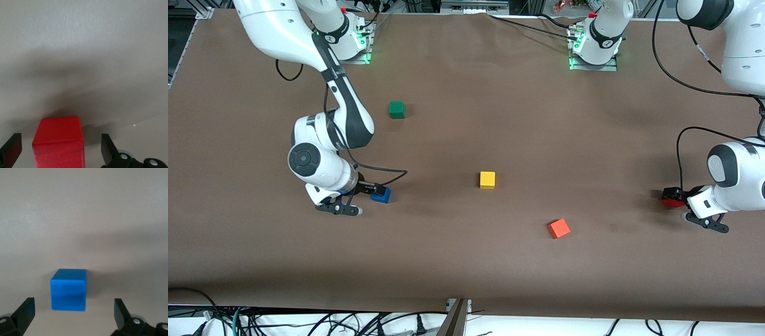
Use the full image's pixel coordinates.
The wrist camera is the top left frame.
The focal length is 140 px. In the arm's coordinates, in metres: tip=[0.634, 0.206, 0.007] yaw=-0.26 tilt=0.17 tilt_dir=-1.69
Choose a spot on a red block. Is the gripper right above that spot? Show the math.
Red block: at (58, 141)
Spot straight below the gripper: (61, 136)
Offset right in the picture ≈ -0.001 m
Offset up in the picture ≈ 0.020 m (measured in the arm's xy plane; from this camera angle, the point appears below the landing spot)
Picture right, in the arm's axes = (cos(yaw), sin(yaw)) = (cos(-0.26), sin(-0.26)) = (0.966, -0.257)
Picture up, in the arm's axes = (-sin(yaw), cos(yaw)) = (0.257, 0.966)
Move = offset right · picture right + offset up · picture up = -0.001 · (0.966, -0.257) + 0.020 · (0.257, 0.966) = (0.004, 0.020) m
Goal = tip + move = (0.634, 0.206) + (0.004, 0.020) = (0.638, 0.226) m
Distance to move = √(0.004² + 0.020²) = 0.02040 m
Lined up (within 0.02 m)? 0.02040 ≥ 0.02, so no
